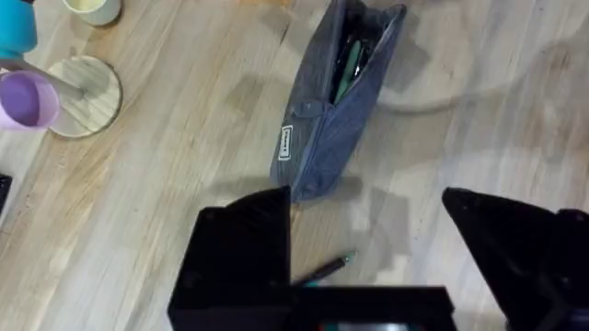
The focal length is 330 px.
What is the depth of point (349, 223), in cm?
39.0
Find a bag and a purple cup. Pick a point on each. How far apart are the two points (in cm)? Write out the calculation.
Bag: at (324, 125), depth ≈ 31.7 cm
Purple cup: at (29, 99), depth ≈ 33.3 cm
Gap in the image plane ≈ 29.3 cm
Depth gap = 33.3 − 31.7 = 1.6 cm
Distance = √(gap in the image plane² + depth gap²) = √(29.3² + 1.6²) = 29.3 cm
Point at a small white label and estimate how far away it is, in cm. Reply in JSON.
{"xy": [287, 129], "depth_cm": 34.4}
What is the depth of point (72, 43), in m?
0.418
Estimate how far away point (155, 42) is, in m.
0.417
